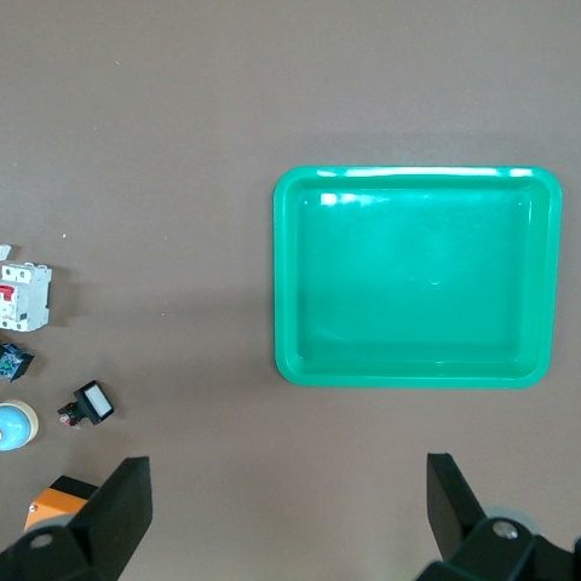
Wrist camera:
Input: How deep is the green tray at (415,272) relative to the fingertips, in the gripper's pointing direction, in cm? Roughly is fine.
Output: Roughly 42 centimetres ahead of the tips.
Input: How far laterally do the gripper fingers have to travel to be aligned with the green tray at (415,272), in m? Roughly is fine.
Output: From here, 0.13 metres right.
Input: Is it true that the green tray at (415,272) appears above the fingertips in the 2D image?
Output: Yes.
